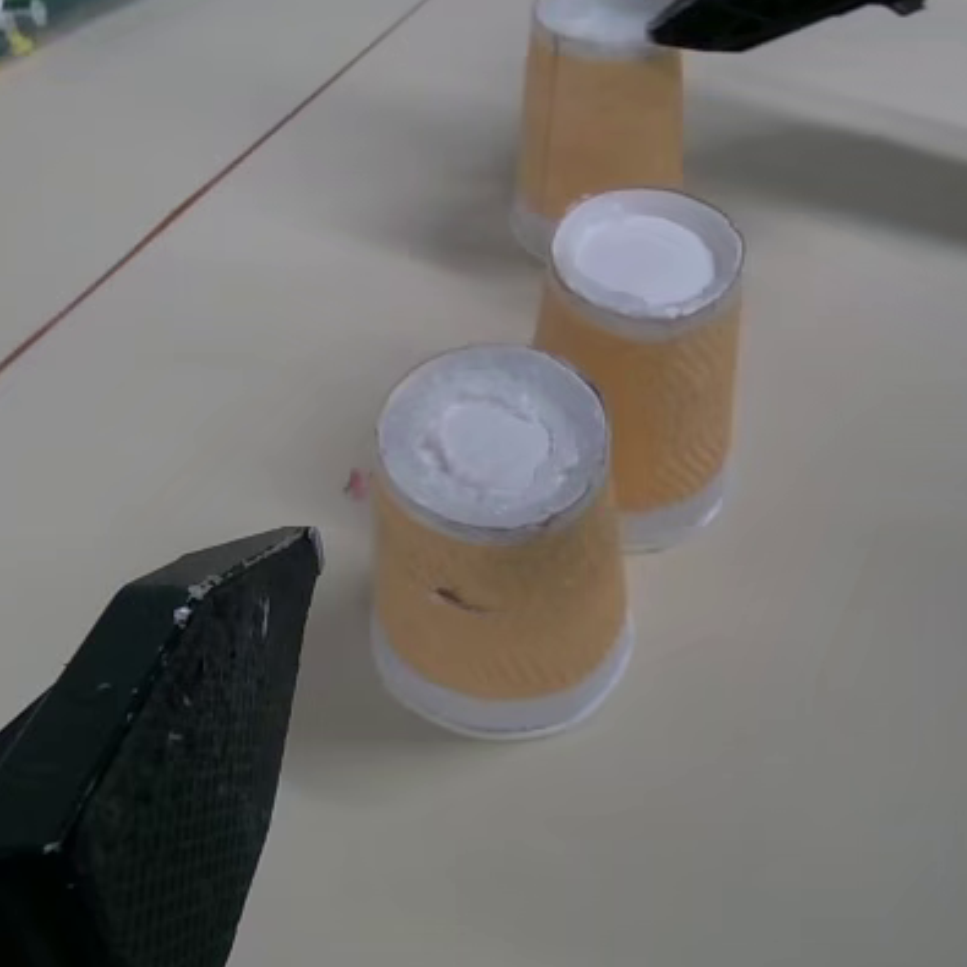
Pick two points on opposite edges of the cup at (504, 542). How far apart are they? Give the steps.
True size ≈ 5.2 cm
Edge pixels: (378, 542), (615, 542)
Apparent size = 615 - 378 = 237 px
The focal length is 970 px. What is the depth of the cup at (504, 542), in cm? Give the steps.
Depth = focal length · true size / apparent size = 970 · 5.2 / 237 = 21.3 cm
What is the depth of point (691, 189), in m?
0.39
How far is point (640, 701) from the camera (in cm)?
25.4
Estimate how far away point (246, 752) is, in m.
0.08
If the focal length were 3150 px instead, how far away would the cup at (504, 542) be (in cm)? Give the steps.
Depth = focal length · true size / apparent size = 3150 · 5.2 / 237 = 69.1 cm
